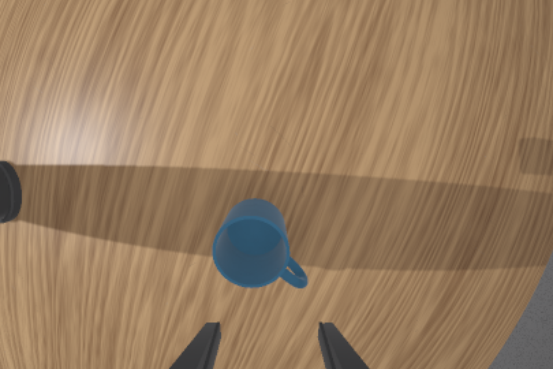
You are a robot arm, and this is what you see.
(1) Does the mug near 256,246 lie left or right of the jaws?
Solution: left
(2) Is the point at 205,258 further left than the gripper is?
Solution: Yes.
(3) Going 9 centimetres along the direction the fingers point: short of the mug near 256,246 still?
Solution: Yes.
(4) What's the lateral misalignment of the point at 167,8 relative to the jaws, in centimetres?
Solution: 11.7 left
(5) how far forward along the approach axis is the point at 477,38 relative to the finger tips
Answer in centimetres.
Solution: 17.8
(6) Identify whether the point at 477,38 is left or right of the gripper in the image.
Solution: right
